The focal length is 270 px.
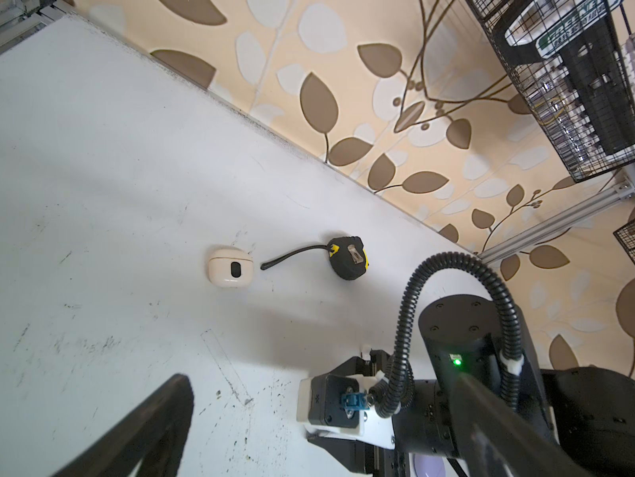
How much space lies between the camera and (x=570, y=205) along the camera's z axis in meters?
0.744

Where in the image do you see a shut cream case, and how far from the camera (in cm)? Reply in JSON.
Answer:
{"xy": [229, 268], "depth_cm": 31.7}

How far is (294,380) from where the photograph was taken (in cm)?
32.2

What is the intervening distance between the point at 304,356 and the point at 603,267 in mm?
839

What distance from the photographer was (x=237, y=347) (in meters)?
0.303

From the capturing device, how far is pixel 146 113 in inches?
15.10

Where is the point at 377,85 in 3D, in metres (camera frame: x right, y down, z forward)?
(0.114, -0.270, 0.502)

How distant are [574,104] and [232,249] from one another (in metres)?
0.504

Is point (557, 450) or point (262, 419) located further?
point (262, 419)

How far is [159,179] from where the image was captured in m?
0.346

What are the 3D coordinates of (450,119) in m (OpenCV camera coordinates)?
(0.280, -0.232, 0.552)

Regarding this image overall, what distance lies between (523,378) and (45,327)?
366 millimetres

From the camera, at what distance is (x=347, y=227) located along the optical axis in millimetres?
531

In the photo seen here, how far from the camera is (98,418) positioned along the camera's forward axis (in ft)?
0.709

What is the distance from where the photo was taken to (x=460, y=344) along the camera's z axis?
0.594 ft

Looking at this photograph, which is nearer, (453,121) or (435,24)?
(435,24)

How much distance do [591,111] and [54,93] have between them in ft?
2.301

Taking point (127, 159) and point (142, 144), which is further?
point (142, 144)
